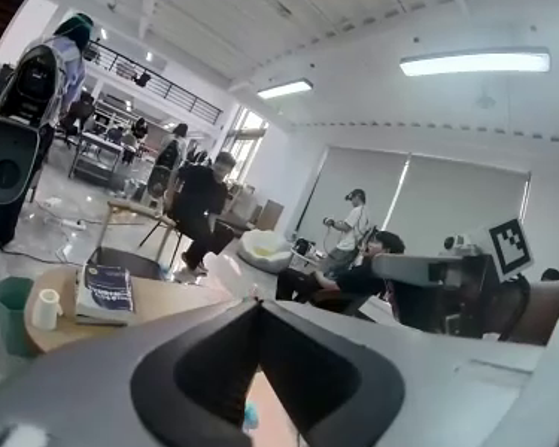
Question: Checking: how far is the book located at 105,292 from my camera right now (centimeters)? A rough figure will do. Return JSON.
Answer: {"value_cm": 61}

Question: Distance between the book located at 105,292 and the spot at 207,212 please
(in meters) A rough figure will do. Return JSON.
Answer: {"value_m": 1.56}

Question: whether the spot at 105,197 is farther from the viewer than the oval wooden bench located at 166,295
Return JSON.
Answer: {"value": true}

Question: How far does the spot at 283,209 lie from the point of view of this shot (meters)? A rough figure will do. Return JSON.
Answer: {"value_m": 5.01}

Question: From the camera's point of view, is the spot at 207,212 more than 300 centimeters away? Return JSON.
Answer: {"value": false}

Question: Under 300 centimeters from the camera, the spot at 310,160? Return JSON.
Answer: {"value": false}

